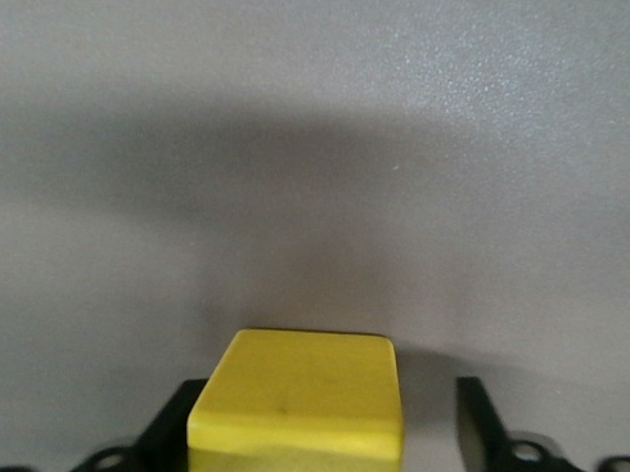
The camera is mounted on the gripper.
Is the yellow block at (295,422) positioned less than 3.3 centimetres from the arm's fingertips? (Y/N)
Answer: N
